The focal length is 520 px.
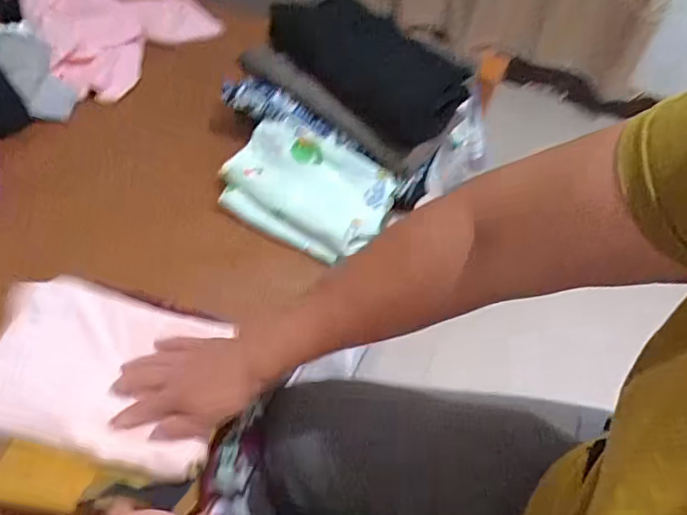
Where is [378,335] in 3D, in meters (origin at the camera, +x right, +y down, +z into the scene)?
(0.027, 0.061, 0.405)

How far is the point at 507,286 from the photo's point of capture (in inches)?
14.05

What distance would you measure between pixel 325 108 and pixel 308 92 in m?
0.04

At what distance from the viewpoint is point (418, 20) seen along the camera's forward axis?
2.02 metres

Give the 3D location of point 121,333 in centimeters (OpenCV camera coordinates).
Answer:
(-22.9, 7.9, 52.1)

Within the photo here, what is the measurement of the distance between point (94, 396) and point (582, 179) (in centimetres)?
45.5

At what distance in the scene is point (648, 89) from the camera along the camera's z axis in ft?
6.06

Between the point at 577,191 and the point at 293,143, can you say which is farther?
the point at 293,143

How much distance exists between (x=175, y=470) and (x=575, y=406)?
38.7 cm

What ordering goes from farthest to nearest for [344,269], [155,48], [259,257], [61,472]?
[155,48] > [259,257] > [61,472] > [344,269]

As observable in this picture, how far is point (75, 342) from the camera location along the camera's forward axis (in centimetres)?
50.9

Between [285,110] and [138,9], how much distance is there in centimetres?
61.7

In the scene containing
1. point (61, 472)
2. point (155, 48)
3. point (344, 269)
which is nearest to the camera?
point (344, 269)

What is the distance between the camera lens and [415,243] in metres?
0.36

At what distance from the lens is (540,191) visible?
13.03 inches

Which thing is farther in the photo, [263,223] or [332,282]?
[263,223]

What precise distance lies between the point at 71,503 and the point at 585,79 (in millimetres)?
1866

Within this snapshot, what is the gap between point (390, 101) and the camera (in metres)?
1.30

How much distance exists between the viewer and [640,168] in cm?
26.8

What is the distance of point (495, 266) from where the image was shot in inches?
13.72

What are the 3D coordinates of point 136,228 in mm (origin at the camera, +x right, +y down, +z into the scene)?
(-323, -46, 787)

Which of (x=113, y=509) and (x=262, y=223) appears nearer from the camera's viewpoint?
(x=113, y=509)

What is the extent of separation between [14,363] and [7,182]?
332 mm
